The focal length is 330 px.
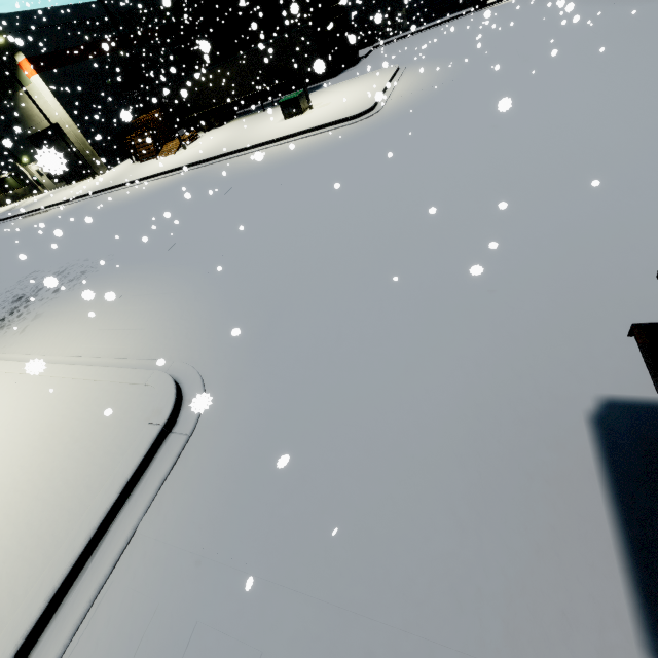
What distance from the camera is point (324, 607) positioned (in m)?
3.23

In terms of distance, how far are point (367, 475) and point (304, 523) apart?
907mm

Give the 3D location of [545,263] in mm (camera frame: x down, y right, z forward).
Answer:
(-1095, 3631, 5520)

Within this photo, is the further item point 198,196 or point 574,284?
point 198,196

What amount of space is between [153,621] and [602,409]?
5.49m

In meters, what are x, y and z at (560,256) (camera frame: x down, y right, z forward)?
(-1.22, 3.90, 5.53)

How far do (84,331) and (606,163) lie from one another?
13.4 meters

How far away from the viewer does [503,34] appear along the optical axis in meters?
19.6

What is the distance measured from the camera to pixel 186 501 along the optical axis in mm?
4496

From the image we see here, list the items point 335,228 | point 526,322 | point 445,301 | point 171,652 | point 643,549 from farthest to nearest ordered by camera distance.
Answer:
point 335,228 → point 445,301 → point 526,322 → point 171,652 → point 643,549

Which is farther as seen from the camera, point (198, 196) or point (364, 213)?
point (198, 196)

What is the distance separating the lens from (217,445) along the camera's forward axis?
5.00m

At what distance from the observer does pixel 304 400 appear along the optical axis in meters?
5.07

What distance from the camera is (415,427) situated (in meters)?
4.22

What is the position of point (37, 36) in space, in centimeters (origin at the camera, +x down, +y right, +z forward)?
(-2285, -2277, 2570)

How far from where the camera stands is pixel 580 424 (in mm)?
3658

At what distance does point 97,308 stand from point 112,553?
796 cm

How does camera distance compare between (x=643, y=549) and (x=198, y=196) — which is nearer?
(x=643, y=549)

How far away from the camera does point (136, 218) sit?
52.9ft

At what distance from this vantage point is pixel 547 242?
231 inches

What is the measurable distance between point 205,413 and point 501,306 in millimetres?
5123

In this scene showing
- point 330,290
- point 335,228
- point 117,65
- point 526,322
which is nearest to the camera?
point 526,322

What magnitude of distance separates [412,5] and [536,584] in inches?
1823
